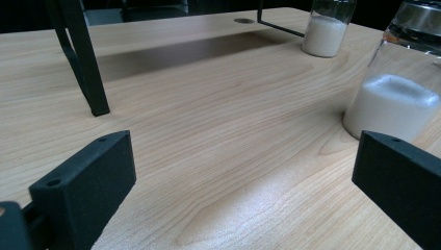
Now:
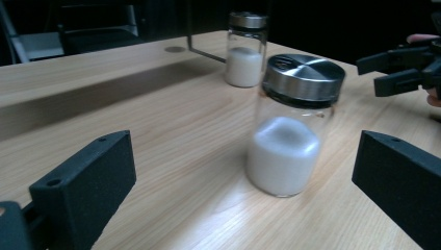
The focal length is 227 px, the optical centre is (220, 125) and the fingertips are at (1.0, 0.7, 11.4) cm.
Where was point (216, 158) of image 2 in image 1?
[312, 112]
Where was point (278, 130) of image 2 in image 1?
[390, 84]
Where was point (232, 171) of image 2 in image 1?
[329, 124]
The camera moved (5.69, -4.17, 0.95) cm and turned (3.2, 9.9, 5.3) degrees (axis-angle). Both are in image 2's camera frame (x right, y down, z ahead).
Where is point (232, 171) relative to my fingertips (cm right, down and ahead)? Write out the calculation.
In image 1: (329, 124)
Lens distortion: small
With the camera's turn undone = (329, 124) rotated by (-3.2, -9.9, -5.3) degrees = (284, 129)
Shift in x = 284 - 232 = 52 px
Pixels from centre = 284 - 220 = 64 px
Depth = (focal length × move right - pixels from centre × move ahead) / shift = (227 × 5.69 - 64 × 0.95) / 52 = (1291.63 - 60.8) / 52 = 1230.83 / 52 = 23.7 cm
Right of the camera = (x - centre x) × depth / focal length = (232 - 220) × 23.7 / 227 = 1.3 cm
Down from the camera = (y - centre y) × depth / focal length = (171 - 125) × 23.7 / 227 = 4.8 cm
From the fingertips = (right, down, depth) - fingertips = (1.3, 4.8, 23.7) - (1.0, 0.7, 11.4) = (0.3, 4.1, 12.3) cm
Between the fingers? no
